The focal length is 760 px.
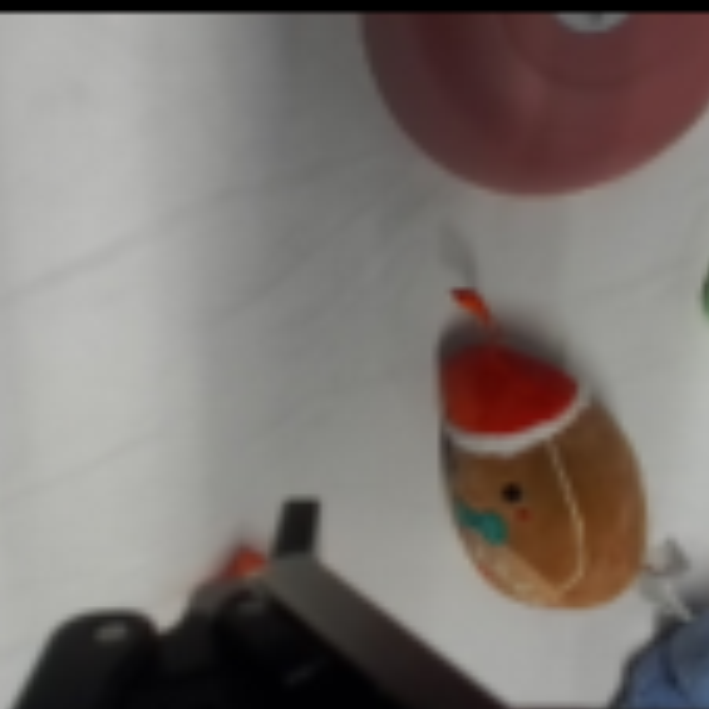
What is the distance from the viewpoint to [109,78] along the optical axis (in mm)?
354

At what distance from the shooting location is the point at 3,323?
37.9 cm

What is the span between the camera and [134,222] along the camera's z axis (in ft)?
1.214

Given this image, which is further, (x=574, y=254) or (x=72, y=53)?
(x=574, y=254)

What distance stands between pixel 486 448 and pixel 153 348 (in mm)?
173

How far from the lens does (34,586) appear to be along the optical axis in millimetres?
415

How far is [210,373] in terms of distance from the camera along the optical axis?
390mm

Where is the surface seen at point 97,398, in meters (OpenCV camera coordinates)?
(-0.131, 0.023, 0.390)

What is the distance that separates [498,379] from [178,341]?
16.0 centimetres

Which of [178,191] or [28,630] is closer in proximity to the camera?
[178,191]

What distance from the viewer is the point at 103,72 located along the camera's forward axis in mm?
353

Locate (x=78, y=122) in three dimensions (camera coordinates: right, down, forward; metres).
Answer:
(-0.125, -0.105, 0.358)

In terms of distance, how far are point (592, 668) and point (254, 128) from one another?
36.3 cm

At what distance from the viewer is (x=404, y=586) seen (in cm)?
42.6

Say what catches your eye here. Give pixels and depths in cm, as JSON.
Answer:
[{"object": "dome", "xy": [555, 90], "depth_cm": 31.0}]

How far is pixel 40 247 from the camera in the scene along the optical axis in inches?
14.60

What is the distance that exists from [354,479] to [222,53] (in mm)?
218
